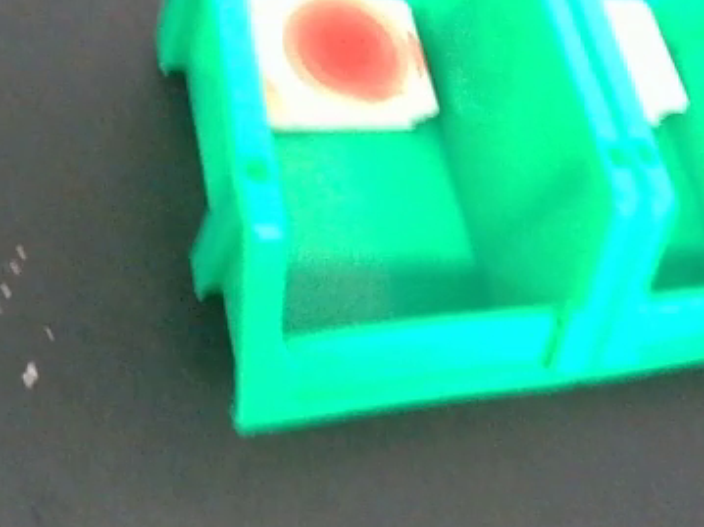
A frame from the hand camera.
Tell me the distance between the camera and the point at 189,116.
Roughly 0.288 metres.
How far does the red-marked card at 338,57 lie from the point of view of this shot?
Roughly 0.308 metres.
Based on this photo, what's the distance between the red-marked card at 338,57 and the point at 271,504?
Roughly 0.172 metres.
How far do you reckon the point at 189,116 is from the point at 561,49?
Roughly 0.132 metres.
